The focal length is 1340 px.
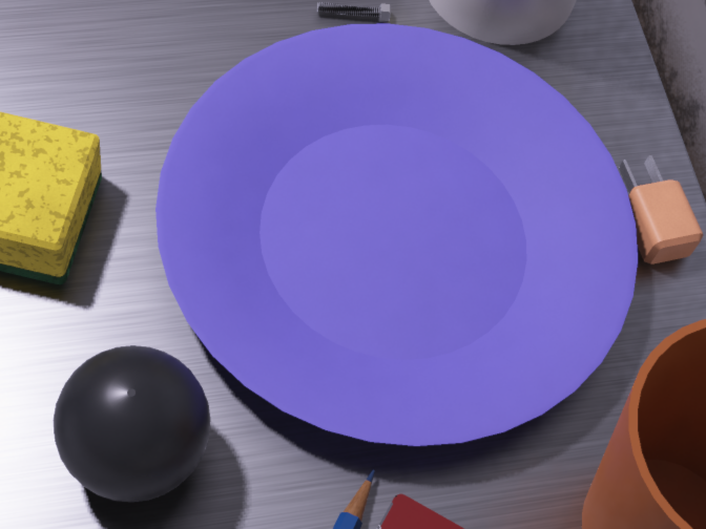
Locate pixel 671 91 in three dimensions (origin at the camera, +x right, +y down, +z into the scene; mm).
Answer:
(328, -178, 1378)

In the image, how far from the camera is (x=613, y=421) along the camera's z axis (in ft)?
1.79

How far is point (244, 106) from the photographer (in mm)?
577

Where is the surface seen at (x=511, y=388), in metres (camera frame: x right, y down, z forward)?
(0.062, 0.049, 0.530)

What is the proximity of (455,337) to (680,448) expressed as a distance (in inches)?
3.90

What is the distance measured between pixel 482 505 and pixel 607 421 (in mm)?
66

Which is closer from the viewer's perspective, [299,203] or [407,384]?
[407,384]

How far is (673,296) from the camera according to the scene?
0.58 meters

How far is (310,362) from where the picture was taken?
0.53m

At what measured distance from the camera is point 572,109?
23.34 inches

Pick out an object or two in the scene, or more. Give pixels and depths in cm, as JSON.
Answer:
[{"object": "ball", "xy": [131, 423], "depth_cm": 46.0}, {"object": "charger", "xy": [661, 216], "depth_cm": 57.3}, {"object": "bolt", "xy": [357, 11], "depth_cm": 62.4}]

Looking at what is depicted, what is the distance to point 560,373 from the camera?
53.3cm

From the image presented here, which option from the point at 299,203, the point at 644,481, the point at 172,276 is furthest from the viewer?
the point at 299,203

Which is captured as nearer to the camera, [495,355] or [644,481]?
[644,481]

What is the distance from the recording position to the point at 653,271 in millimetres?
583

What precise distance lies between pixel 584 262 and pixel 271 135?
145 mm

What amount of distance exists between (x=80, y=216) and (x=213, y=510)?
0.429 feet

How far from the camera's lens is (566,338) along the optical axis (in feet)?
1.78
